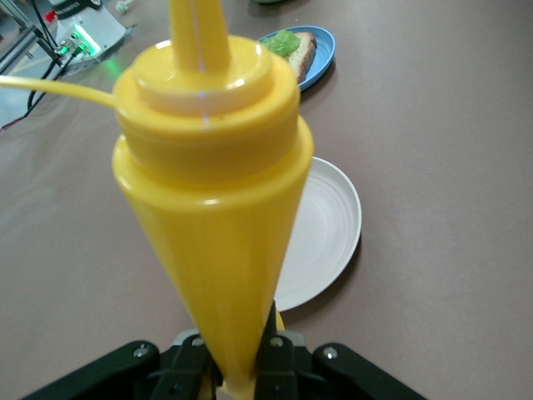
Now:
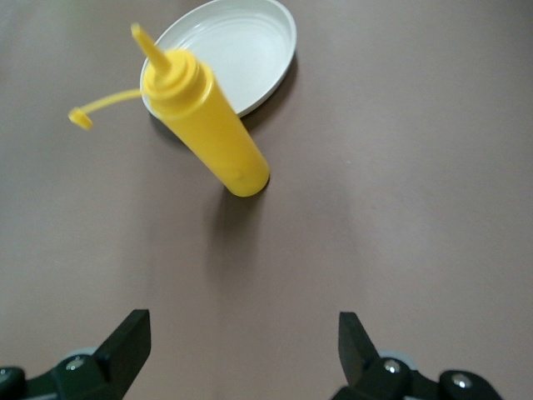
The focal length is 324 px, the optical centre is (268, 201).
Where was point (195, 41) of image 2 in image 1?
hidden
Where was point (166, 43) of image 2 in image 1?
hidden
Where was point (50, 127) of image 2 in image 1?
[98, 262]
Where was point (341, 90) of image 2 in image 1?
[411, 284]
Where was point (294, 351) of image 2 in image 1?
out of view
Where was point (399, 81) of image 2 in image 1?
[483, 285]
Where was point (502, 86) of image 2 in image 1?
out of view
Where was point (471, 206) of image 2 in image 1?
out of view
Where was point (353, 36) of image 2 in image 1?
[423, 213]
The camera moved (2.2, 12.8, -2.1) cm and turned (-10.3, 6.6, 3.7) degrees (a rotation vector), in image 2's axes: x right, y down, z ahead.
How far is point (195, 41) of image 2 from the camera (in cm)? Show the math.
In image 1: hidden, so can't triangulate
Depth by eye ~ 41.5 cm
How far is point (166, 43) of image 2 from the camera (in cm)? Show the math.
In image 1: hidden, so can't triangulate
Depth by eye ~ 41.0 cm
